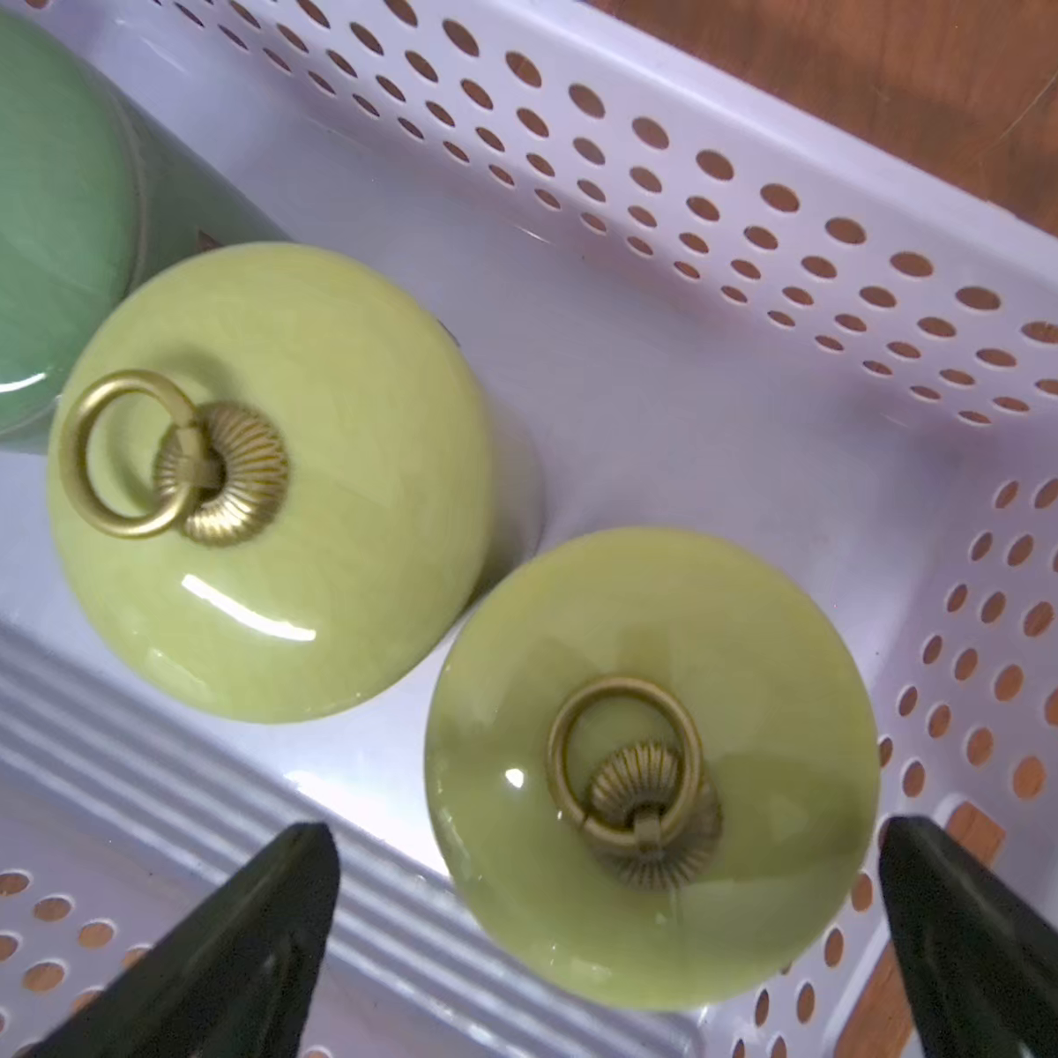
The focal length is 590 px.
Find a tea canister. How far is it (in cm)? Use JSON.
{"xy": [648, 641], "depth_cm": 9.9}
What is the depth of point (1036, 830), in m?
0.112
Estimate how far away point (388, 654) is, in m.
0.102
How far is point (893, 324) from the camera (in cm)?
13.9
